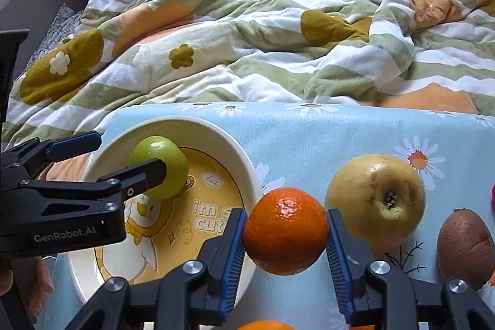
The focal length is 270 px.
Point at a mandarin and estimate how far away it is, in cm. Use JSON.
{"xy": [286, 231], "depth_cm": 9.8}
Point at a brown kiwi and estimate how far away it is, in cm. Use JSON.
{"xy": [467, 249], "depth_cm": 14.4}
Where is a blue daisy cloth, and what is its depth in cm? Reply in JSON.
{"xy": [370, 132], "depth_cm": 24.2}
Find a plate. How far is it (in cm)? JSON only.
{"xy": [222, 140], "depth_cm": 21.5}
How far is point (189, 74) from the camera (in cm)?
59.3
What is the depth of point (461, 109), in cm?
40.6
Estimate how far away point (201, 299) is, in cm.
6.8
